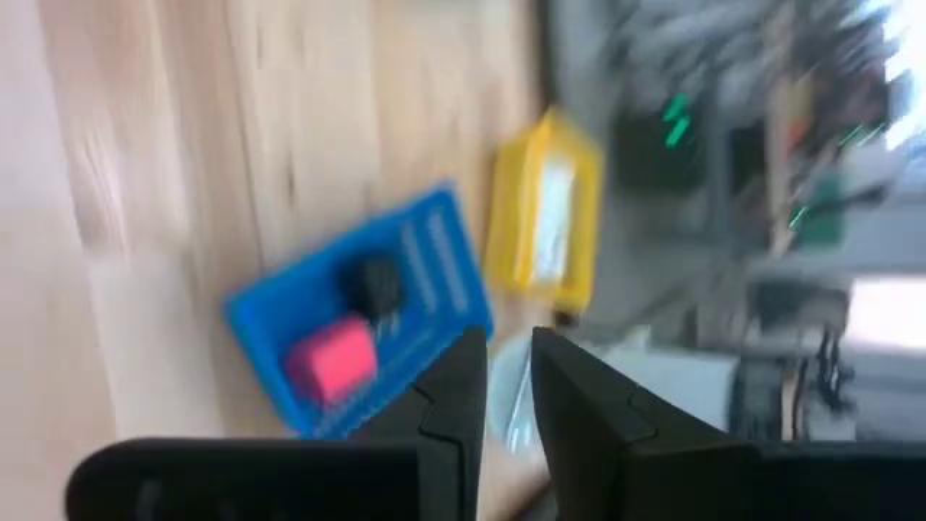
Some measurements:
Please report the distance between the fingertips and the yellow bin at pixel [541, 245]. A rough figure will do. Tell me briefly. -> roughly 12 inches
Could you estimate how far the small blue basket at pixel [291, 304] is from the camera? A rough figure will do. Tell me briefly. -> Estimated at 10 inches.
How far do I need to slide sideways to line up with the small blue basket? A rough figure will do. Answer in a sentence. -> That's 4 inches left.
